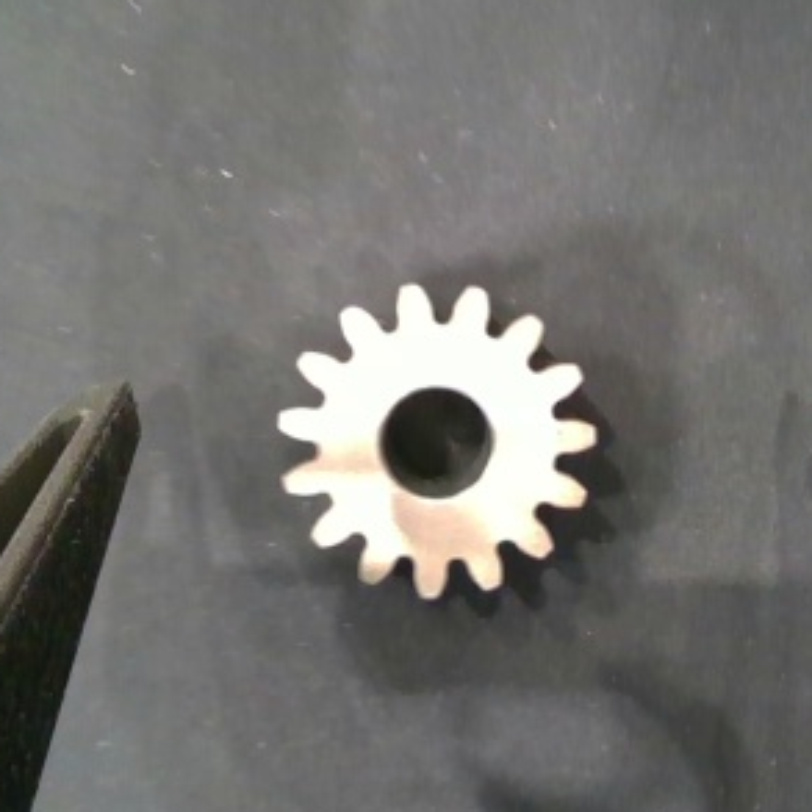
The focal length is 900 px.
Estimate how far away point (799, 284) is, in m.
0.143
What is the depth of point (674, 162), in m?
0.141
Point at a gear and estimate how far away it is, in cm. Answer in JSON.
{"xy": [436, 430], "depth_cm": 14.1}
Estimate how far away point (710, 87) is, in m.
0.139
